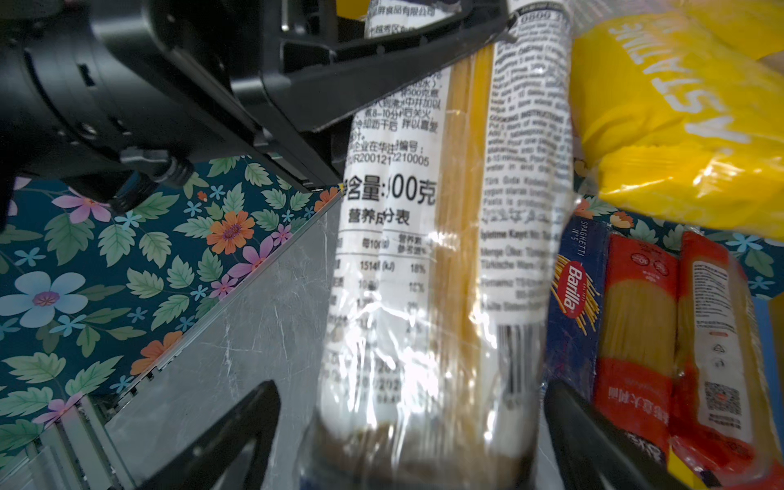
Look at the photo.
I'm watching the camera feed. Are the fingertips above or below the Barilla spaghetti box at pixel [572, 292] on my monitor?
below
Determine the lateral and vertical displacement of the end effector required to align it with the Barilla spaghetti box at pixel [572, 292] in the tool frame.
20.0 centimeters right, 12.0 centimeters down
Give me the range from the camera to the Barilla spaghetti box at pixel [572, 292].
~33.3 centimeters
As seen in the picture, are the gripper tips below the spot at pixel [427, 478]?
no
